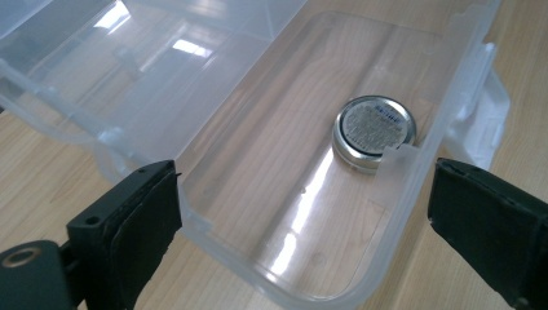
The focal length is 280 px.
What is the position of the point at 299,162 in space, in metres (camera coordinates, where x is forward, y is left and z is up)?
(0.264, -0.023, -0.007)

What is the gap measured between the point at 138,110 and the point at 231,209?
0.583ft

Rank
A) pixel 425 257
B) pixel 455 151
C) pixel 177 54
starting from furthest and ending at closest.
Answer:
pixel 177 54 > pixel 425 257 > pixel 455 151

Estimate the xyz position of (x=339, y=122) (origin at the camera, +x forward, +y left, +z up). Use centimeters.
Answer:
(24.6, -5.7, 2.9)

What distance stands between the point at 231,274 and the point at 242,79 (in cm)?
21.0

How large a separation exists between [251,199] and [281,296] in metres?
0.083

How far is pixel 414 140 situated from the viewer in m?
0.231

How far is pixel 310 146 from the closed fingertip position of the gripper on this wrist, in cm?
15.9

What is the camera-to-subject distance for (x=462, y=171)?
3.25 inches

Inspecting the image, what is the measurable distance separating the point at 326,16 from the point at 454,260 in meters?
0.302

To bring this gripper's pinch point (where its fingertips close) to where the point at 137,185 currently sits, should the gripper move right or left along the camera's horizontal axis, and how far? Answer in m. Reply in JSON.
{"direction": "left", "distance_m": 0.047}

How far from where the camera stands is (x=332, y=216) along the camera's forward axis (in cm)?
23.5

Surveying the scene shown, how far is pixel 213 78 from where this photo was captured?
1.102 feet

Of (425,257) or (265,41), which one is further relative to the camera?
(265,41)

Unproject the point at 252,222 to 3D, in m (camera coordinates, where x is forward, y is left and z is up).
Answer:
(0.245, 0.019, -0.059)

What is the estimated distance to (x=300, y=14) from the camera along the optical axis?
364mm

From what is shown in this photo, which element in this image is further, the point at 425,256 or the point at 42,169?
the point at 42,169

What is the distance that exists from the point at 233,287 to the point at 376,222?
126mm

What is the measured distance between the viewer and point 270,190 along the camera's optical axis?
0.256m

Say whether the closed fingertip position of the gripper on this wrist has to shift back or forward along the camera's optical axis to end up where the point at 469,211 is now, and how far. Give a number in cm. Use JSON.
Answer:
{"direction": "back", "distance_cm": 3.4}

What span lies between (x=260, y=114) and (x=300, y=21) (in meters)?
0.149

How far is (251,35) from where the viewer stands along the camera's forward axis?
0.361m

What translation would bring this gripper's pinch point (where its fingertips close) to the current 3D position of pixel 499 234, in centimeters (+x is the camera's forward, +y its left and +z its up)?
(-4.3, -4.8, -1.3)

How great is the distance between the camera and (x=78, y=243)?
0.192 ft

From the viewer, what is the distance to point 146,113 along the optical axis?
12.92 inches

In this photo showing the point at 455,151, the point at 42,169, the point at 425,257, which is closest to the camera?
the point at 455,151

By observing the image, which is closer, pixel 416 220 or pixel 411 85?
pixel 416 220
